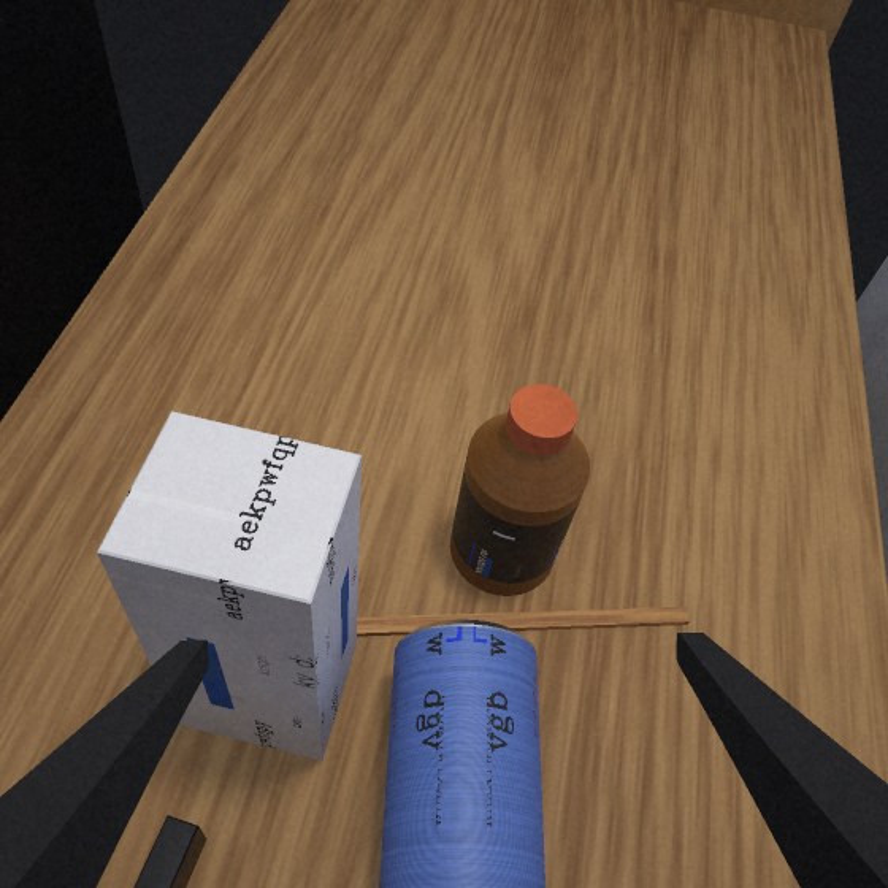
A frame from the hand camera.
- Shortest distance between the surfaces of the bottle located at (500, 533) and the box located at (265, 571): 6.9 centimetres
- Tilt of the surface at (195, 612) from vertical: 0°
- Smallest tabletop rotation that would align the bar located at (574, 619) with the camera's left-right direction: 4°
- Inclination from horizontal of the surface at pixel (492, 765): 14°
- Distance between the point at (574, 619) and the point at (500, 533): 7.6 centimetres
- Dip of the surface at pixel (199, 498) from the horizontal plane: 0°
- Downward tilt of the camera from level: 53°
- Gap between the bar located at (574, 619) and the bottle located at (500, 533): 1.1 centimetres
